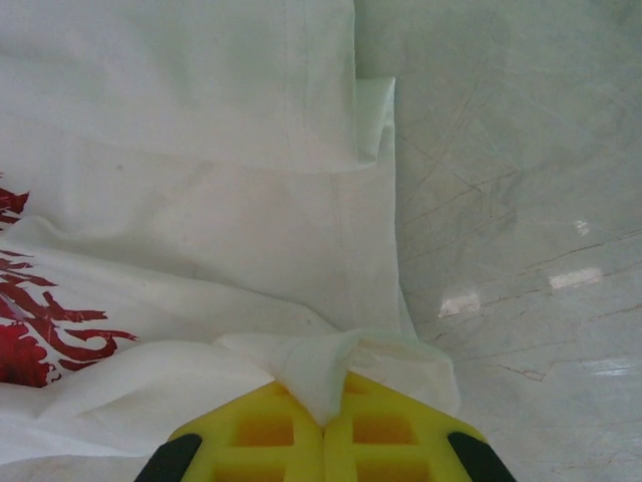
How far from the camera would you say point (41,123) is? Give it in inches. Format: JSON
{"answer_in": 6.3}

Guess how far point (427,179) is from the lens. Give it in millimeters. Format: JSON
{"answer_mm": 131}

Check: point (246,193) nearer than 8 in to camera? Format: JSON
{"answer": true}

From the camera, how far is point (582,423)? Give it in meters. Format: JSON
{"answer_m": 0.150}

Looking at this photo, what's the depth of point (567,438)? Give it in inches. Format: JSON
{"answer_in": 6.1}

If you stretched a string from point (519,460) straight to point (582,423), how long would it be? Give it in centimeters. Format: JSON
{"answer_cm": 3.2}

